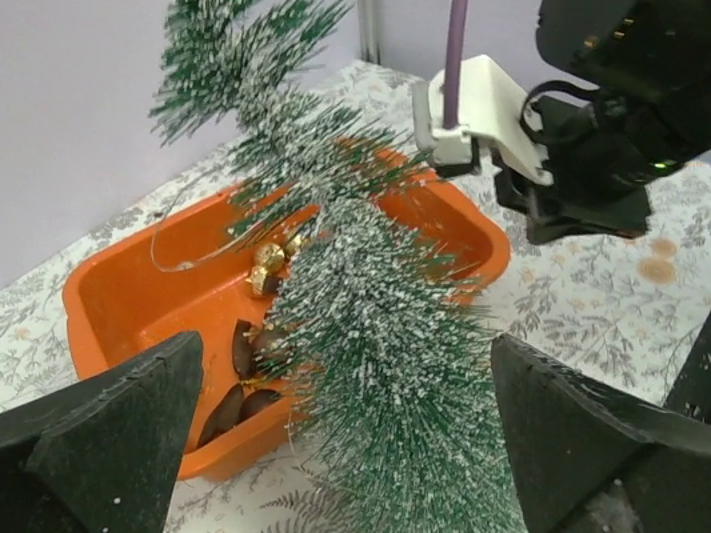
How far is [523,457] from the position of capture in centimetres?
12.0

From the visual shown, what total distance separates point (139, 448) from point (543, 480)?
85 millimetres

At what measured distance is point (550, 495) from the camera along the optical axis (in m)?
0.104

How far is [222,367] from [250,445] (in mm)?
172

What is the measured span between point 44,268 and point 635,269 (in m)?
0.739

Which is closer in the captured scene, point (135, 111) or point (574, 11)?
point (574, 11)

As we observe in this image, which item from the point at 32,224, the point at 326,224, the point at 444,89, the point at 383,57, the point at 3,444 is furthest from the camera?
the point at 383,57

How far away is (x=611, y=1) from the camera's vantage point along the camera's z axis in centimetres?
19.2

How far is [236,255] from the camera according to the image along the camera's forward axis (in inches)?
24.21

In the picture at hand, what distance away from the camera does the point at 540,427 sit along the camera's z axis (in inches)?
4.32

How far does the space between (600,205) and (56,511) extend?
0.298 m

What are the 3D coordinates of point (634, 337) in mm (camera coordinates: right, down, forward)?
(285, 73, 530)

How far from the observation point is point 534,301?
57.2cm

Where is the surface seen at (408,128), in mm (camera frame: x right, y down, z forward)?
(84, -218, 828)

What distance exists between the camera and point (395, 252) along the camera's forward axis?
19.1 cm

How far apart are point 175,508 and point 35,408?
422 mm

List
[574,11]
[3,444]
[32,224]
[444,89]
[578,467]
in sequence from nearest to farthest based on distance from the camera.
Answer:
1. [3,444]
2. [578,467]
3. [574,11]
4. [444,89]
5. [32,224]

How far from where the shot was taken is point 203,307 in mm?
602

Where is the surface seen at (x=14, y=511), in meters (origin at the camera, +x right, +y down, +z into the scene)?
(-0.045, 0.032, 0.066)

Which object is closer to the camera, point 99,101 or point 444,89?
point 444,89

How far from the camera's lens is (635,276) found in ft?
1.917

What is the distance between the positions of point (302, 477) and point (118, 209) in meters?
0.498

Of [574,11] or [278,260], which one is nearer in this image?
[574,11]
